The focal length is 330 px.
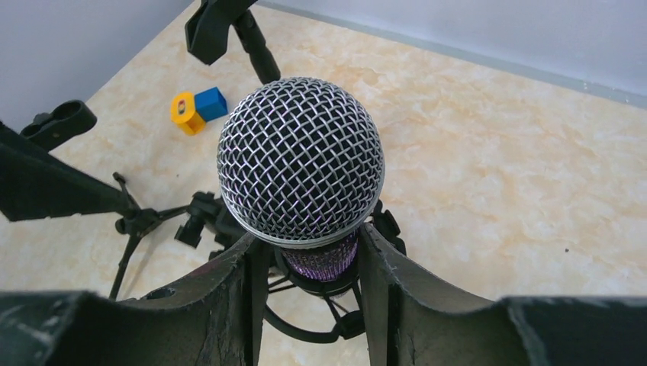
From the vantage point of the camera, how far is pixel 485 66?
17.78 inches

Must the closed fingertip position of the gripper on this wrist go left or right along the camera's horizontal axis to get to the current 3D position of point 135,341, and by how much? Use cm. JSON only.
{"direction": "left", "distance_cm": 1.9}

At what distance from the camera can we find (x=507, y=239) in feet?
1.121

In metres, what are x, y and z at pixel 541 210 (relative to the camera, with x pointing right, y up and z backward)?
(0.232, -0.026, -0.348)

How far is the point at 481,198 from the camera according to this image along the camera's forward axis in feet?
1.206

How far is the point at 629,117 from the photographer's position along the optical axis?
37.5 cm

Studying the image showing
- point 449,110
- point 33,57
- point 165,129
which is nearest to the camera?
point 449,110

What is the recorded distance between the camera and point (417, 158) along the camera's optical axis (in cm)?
40.8

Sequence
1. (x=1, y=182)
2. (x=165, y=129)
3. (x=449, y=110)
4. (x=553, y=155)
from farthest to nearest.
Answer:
(x=165, y=129) → (x=449, y=110) → (x=553, y=155) → (x=1, y=182)

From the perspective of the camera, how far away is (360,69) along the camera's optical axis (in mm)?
499

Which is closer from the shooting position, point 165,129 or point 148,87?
point 165,129

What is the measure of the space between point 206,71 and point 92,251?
0.336 meters

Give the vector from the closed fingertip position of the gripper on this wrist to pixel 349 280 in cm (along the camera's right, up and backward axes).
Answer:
(1.6, -2.2, 0.2)

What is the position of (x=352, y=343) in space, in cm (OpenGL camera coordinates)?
(2.8, -15.8, -32.8)

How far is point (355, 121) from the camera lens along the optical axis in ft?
0.320

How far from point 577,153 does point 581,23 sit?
154mm

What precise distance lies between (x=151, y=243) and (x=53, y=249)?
6.38 inches

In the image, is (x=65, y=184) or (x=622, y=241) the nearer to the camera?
(x=65, y=184)

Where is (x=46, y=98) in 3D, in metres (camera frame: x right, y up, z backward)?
(-0.513, 0.160, -0.602)

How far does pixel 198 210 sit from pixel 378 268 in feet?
0.480

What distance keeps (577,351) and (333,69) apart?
0.517m

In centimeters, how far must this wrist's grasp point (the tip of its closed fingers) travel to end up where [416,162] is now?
28.7

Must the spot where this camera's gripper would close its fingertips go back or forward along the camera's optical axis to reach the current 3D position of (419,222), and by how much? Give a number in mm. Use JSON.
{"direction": "forward", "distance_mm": 221}

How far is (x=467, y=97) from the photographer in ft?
1.424

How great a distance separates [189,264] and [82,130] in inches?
7.55

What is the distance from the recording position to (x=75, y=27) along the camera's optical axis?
0.593m

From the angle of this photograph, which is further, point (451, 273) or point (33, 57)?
point (33, 57)
